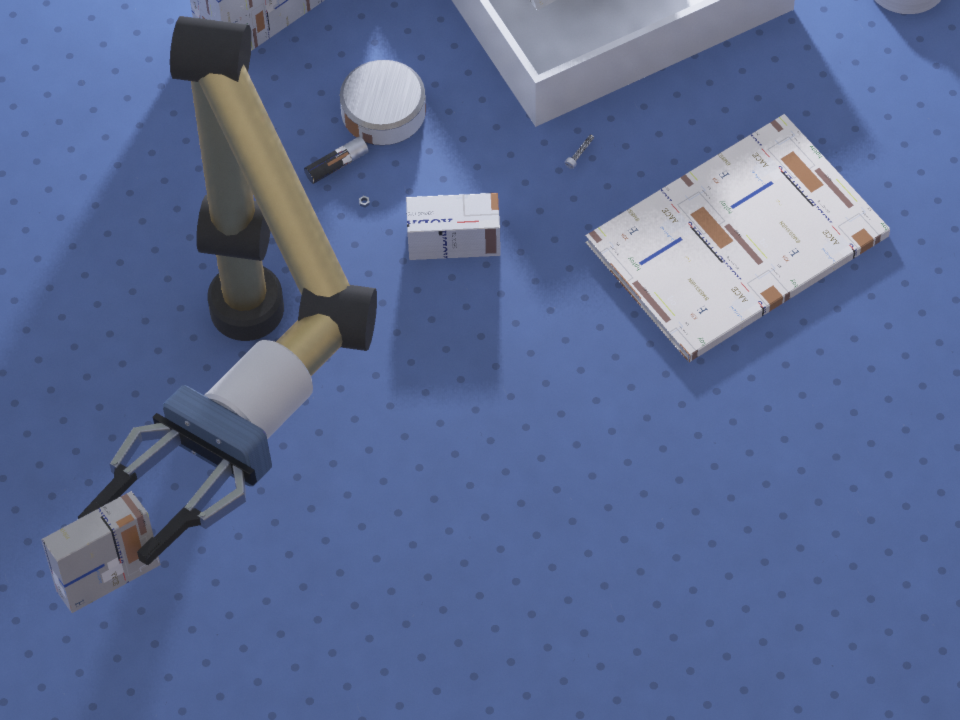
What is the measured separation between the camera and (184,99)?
3.184 metres

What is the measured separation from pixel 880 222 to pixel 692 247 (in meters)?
0.186

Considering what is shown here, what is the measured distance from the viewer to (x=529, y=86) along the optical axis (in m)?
3.119

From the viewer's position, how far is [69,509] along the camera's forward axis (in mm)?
2951

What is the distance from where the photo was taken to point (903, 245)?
3082 millimetres

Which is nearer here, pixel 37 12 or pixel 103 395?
pixel 103 395

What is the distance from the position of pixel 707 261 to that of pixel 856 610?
15.29 inches

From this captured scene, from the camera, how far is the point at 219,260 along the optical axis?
9.693ft

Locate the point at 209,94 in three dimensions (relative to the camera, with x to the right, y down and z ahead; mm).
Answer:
(-230, -226, 2696)

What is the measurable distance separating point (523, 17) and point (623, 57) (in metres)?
0.140

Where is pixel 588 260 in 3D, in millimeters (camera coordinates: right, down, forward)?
(106, -97, 3080)

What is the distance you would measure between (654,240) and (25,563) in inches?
26.77

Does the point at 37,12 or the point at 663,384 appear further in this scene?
the point at 37,12

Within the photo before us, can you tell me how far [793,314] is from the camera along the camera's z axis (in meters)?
3.045

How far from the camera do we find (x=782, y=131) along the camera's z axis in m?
3.136

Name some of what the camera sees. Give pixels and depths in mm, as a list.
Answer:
- bolt (578, 153): 3133 mm
- book (737, 237): 3074 mm

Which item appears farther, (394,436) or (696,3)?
(696,3)

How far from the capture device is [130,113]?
3177mm
